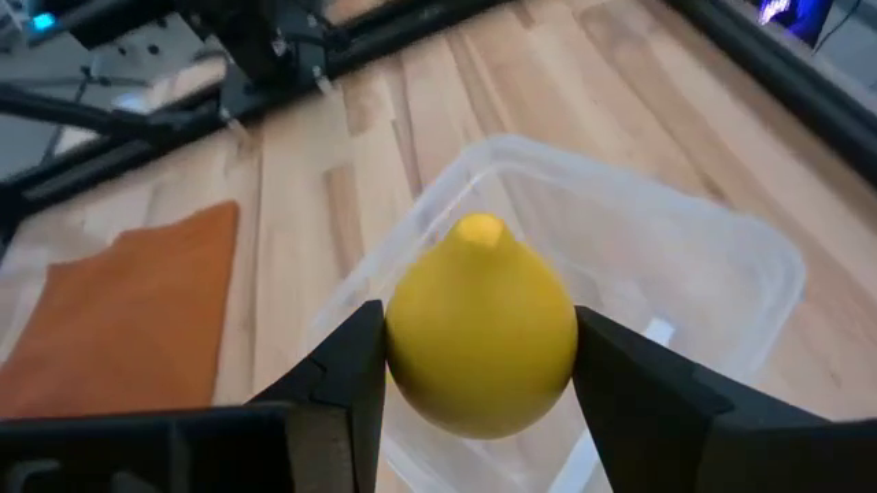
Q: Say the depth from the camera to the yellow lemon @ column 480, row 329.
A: 3.2 inches
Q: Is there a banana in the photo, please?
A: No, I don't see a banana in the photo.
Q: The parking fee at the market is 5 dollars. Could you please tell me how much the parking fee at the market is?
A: The parking fee at the market is 5 dollars.
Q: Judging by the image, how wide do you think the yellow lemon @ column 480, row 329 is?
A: 1.7 inches
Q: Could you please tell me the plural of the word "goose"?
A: Geese.
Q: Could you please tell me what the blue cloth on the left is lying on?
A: The cloth is orange-brown, on a wooden table.
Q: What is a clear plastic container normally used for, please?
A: Storing or holding things.
